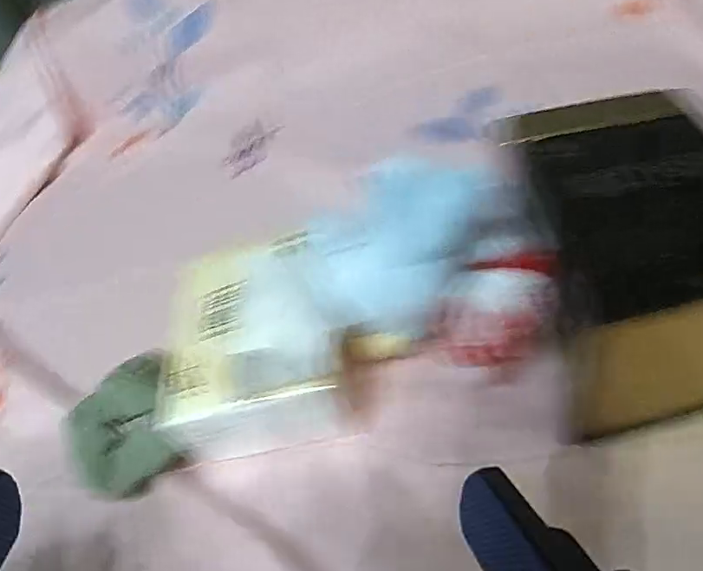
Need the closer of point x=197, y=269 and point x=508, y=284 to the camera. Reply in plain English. Point x=508, y=284, I think.
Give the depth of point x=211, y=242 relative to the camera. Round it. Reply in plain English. 41 cm or so.
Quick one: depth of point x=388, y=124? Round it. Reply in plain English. Point x=388, y=124 sits about 45 cm away.
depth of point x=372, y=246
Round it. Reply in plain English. Maybe 26 cm.
